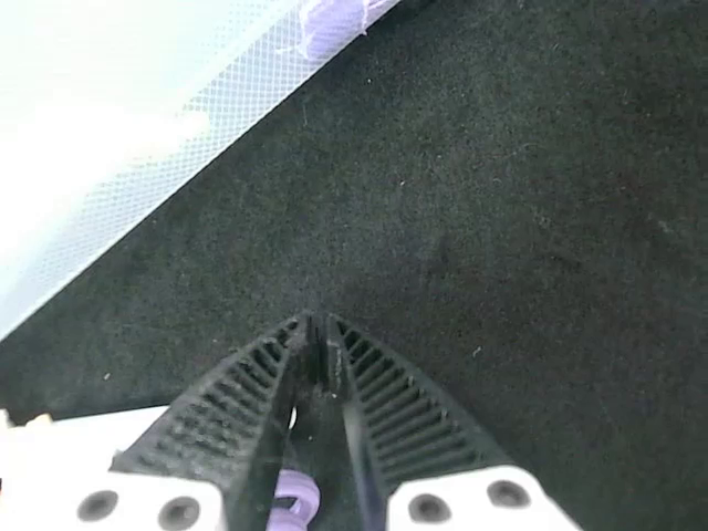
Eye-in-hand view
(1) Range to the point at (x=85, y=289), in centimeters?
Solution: 14.9 cm
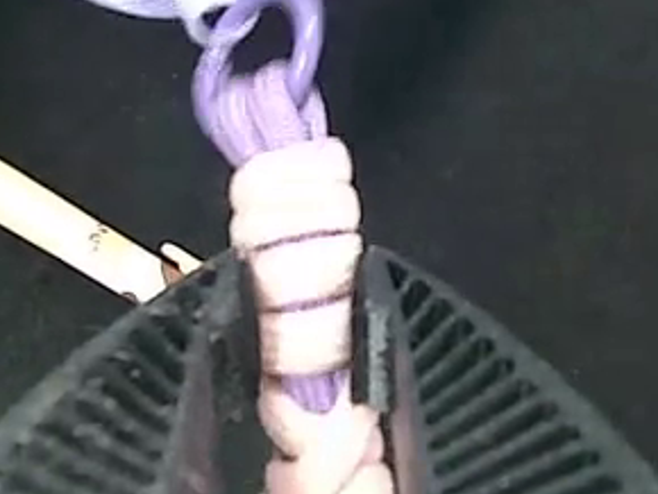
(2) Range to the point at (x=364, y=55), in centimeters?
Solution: 24.8 cm
